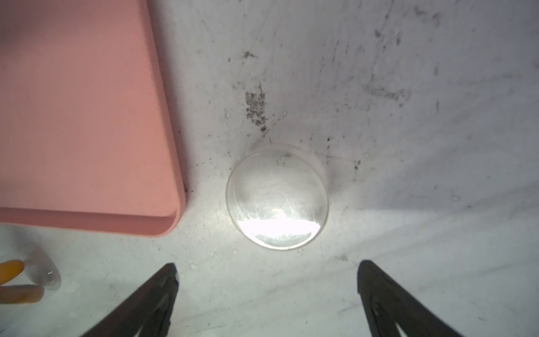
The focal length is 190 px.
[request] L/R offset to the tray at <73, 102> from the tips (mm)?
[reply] About 149 mm left.
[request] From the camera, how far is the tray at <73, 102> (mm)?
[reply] About 144 mm from the camera.
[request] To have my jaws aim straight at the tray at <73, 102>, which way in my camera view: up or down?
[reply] Go up.
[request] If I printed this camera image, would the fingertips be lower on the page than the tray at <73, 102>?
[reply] Yes.
